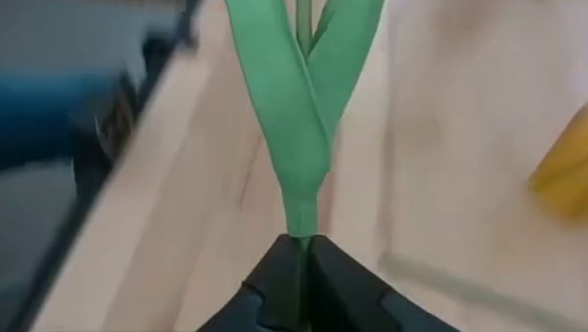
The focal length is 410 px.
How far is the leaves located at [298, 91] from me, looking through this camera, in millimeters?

103

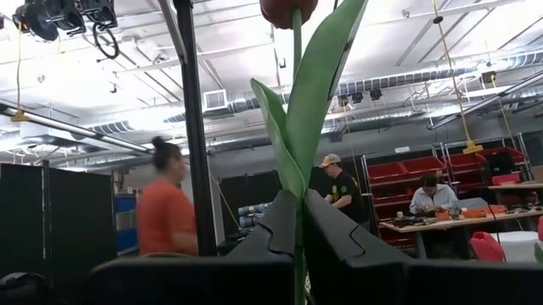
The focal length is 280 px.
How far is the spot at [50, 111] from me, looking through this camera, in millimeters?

3790

